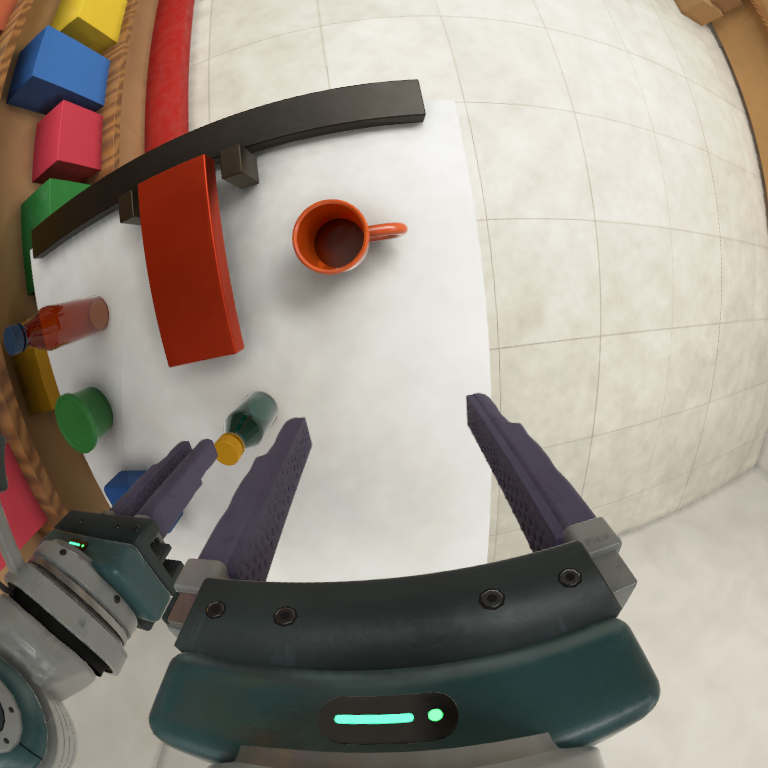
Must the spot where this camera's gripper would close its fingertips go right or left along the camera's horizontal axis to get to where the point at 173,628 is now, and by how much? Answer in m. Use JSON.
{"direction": "left", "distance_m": 0.051}

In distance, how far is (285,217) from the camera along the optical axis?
31.9cm

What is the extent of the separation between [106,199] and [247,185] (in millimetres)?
208

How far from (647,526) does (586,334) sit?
155.4 centimetres

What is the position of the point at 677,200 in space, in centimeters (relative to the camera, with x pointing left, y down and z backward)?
(-143.7, -89.8, -100.3)

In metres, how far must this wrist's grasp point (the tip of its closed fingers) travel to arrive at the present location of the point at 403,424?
0.235

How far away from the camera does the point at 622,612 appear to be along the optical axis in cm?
115.5

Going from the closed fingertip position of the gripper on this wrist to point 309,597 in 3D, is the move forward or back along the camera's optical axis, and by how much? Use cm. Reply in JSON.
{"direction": "back", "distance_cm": 11.4}

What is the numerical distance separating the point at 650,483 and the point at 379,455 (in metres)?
2.051

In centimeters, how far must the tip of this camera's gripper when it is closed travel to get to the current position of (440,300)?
22.3

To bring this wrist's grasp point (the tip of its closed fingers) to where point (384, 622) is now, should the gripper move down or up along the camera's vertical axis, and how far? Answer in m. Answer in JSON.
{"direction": "down", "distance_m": 0.021}

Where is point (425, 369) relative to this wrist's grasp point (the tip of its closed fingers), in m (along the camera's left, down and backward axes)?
(-0.046, -0.035, -0.210)

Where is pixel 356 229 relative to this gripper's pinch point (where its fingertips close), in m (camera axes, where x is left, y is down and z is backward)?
(0.030, -0.179, -0.153)

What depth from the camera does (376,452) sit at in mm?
412

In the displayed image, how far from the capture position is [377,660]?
39 mm

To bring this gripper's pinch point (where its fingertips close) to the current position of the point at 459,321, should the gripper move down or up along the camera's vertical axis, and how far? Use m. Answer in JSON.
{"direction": "up", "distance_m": 0.088}

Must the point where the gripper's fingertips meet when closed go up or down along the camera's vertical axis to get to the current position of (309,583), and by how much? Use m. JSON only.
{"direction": "down", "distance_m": 0.020}

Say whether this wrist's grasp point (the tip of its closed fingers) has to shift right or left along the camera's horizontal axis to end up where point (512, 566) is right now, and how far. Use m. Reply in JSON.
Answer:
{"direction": "right", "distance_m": 0.023}

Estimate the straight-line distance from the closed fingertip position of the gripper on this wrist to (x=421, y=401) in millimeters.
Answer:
227

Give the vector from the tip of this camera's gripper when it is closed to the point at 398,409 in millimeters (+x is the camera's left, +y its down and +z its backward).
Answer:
(-16, 11, -226)
